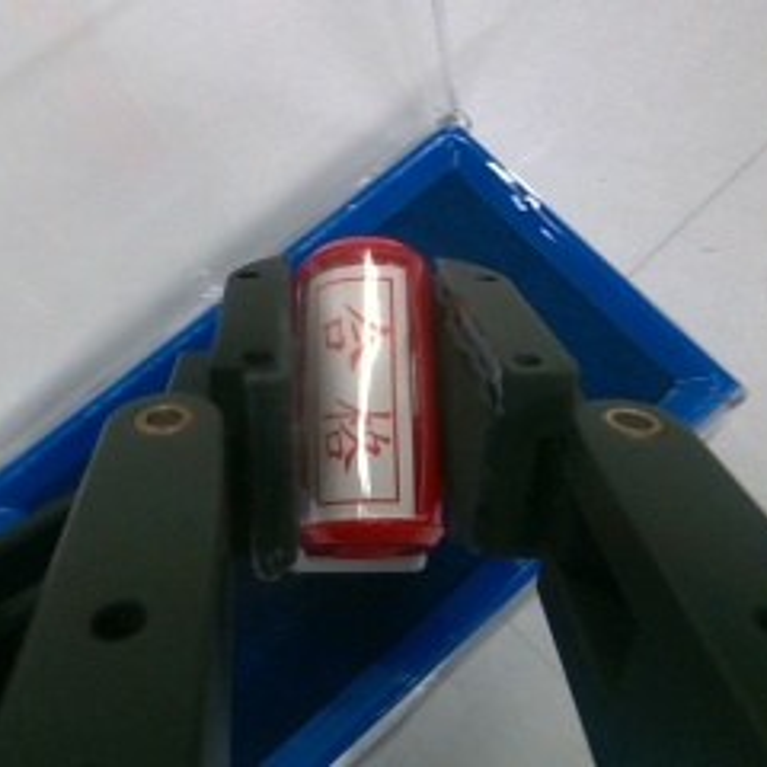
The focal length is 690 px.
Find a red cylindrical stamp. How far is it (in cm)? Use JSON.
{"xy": [362, 282], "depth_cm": 10.7}
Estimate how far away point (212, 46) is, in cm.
18.6
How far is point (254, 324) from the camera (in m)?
0.095
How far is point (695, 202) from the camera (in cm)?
16.4
